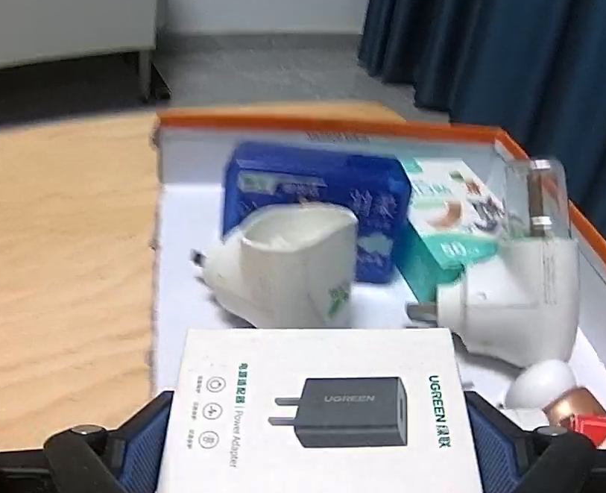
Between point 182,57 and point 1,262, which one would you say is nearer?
point 1,262

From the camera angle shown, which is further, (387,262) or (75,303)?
(387,262)

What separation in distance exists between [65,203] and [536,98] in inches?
44.28

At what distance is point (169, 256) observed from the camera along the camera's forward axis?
27.8 centimetres

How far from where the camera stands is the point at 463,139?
1.120 feet

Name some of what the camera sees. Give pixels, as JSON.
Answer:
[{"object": "white UGREEN charger box", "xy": [318, 428]}, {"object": "copper-coloured bottle", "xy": [560, 400]}, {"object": "teal packet", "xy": [441, 228]}]

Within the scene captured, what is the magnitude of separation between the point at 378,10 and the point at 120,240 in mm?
1455

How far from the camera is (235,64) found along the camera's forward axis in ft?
5.129

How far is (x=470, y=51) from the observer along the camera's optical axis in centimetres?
126.2

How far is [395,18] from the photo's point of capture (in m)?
1.470

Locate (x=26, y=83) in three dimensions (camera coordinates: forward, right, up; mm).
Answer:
(1340, -757, 453)

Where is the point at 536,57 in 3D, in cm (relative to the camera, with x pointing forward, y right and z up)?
(113.6, 52.7, 43.7)

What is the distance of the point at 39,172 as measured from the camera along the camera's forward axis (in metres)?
0.329

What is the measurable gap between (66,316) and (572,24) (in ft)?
3.754

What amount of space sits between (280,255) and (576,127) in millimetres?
1018

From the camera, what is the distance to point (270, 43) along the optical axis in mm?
1667

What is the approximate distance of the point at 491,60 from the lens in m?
1.201

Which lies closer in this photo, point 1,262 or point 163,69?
point 1,262
